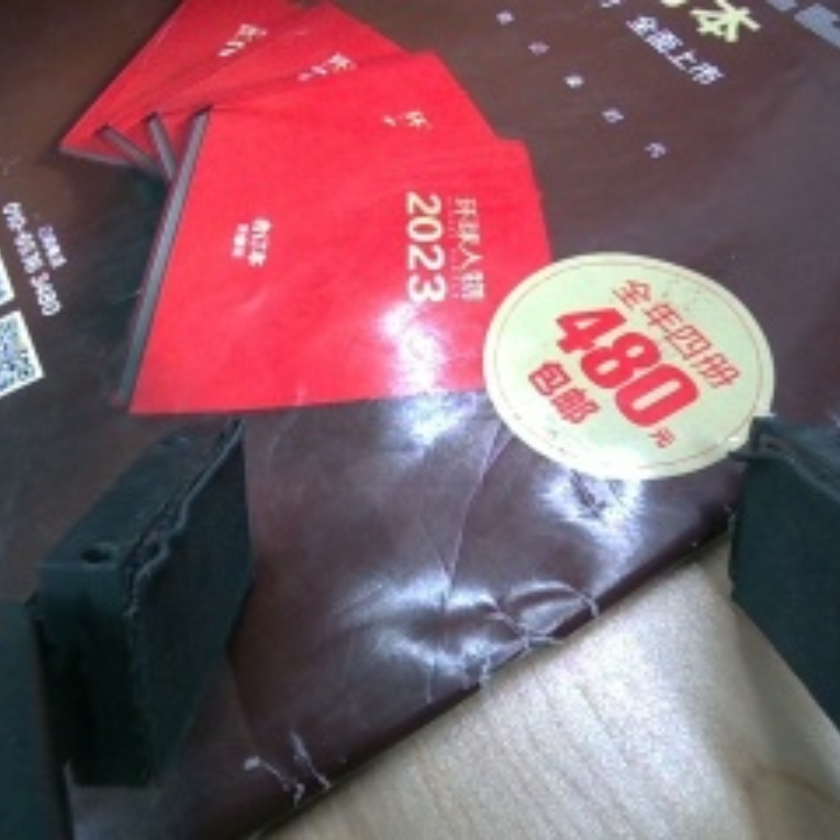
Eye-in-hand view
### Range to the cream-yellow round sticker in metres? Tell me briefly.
Around 0.116 m.

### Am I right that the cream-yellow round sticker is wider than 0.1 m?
no

